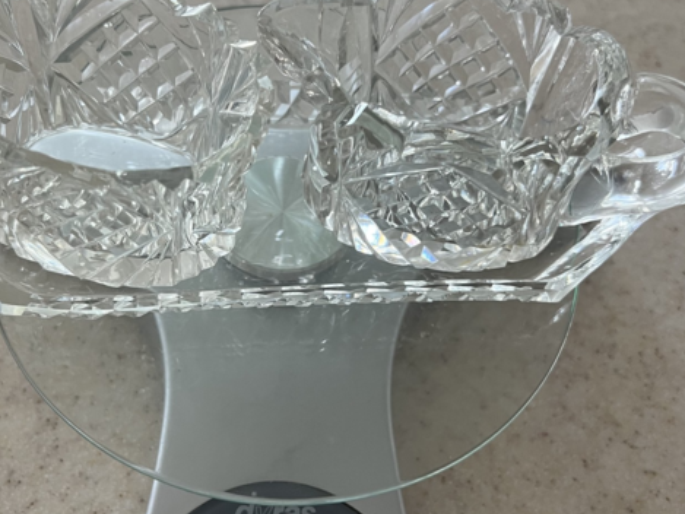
Measured from the camera, the cut crystal bowl at (446, 113) is 13.0 inches away.
The camera sees the crystal sugar bowl at (100, 124) at a depth of 13.9 inches.
